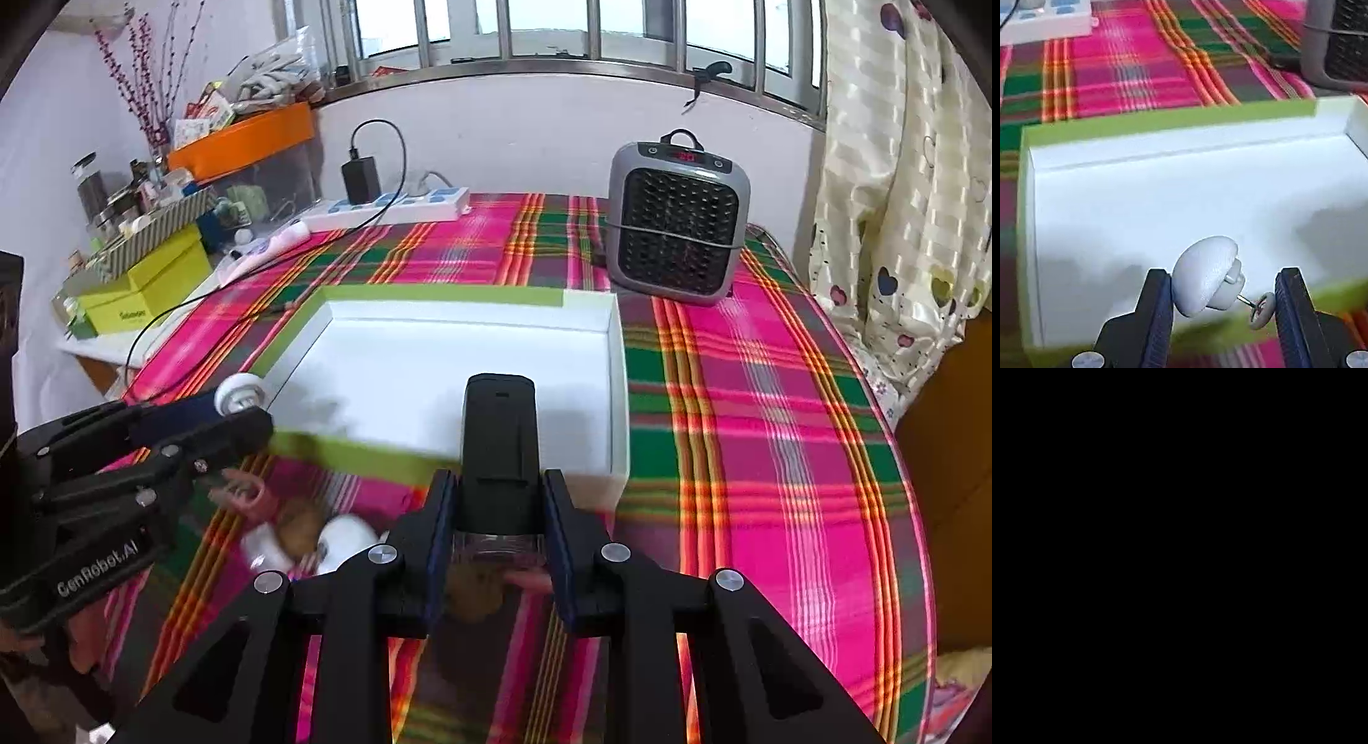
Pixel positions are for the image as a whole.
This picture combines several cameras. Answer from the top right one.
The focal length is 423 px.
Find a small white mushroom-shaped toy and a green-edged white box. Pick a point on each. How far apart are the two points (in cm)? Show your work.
Small white mushroom-shaped toy: pixel (1206, 274), depth ≈ 11.2 cm
Green-edged white box: pixel (1155, 202), depth ≈ 24.8 cm
Difference in the image plane ≈ 3.7 cm
Depth difference = 24.8 − 11.2 = 13.6 cm
Distance = √(difference in the image plane² + depth difference²) = √(3.7² + 13.6²) = 14.1 cm
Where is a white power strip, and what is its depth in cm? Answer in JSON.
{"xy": [1051, 22], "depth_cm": 39.9}
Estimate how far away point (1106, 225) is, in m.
0.230
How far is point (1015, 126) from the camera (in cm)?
28.9
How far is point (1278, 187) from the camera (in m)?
0.271
